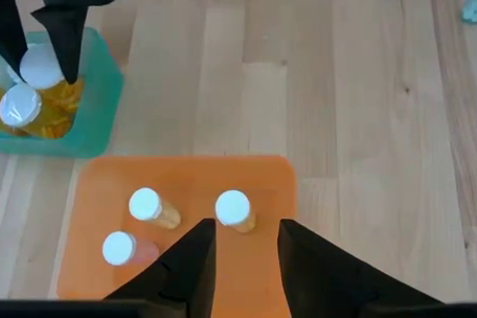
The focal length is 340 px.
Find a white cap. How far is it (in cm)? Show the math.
Position in the image: (120, 241)
Edges: (119, 231), (119, 265)
Apparent size = 265 − 231 = 34 px
Real size ≈ 2.6 cm
Distance = focal length × real size ÷ apparent size = 340 × 2.6 ÷ 34 = 26.0 cm
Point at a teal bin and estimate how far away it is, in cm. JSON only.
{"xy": [83, 144], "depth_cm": 34.4}
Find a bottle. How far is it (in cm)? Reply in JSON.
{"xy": [41, 72], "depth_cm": 31.5}
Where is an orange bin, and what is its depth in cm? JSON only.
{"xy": [189, 179], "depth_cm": 31.5}
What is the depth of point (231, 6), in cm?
40.2
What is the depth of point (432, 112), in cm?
30.9
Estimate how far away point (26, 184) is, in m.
0.40
